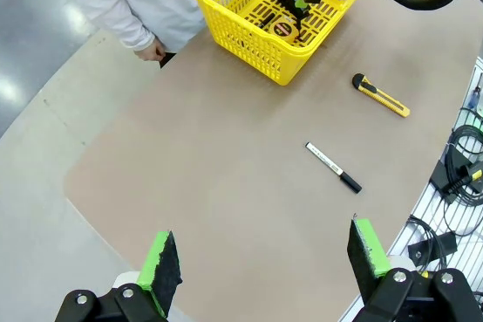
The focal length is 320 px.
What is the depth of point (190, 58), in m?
0.662
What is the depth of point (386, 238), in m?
0.544
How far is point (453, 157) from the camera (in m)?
0.731
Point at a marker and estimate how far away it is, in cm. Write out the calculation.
Position in the image: (325, 160)
Edge pixels: (308, 143), (359, 191)
Apparent size = √((359 − 308)² + (191 − 143)²) = 70 px
Real size ≈ 13.5 cm
Depth = focal length × real size ÷ apparent size = 320 × 13.5 ÷ 70 = 61.7 cm
